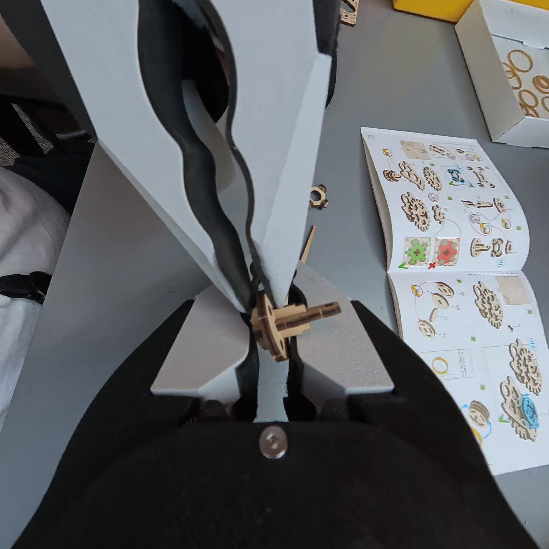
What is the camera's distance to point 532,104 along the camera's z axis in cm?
29.9

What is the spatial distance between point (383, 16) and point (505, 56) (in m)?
0.17

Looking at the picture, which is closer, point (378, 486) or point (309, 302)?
point (378, 486)

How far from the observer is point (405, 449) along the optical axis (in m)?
0.05

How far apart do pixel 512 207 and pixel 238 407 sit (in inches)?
11.72

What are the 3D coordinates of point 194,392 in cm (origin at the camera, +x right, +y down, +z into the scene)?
(-2.1, 3.1, 6.4)

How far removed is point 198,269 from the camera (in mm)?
180

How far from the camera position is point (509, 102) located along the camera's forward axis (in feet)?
0.82

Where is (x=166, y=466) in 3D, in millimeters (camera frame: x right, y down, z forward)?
(-21, 37, 47)

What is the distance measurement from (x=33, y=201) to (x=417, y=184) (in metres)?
0.34

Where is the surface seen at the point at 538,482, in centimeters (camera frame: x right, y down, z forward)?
(19.8, 15.5, 17.8)

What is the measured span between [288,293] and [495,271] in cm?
23.1

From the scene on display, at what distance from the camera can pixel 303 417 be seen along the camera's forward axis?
16.4cm

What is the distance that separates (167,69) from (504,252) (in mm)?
287

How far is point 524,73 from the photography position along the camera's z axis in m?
0.31

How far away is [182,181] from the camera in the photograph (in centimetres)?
6.3

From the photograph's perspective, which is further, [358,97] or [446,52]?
[446,52]

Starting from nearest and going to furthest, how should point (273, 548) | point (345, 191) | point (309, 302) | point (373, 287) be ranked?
point (273, 548) < point (309, 302) < point (373, 287) < point (345, 191)

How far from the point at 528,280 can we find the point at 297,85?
297mm

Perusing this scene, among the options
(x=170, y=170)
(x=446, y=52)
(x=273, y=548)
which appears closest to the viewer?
(x=273, y=548)

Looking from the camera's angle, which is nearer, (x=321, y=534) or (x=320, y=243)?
(x=321, y=534)

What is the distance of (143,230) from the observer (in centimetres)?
18.1

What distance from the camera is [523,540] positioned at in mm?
41
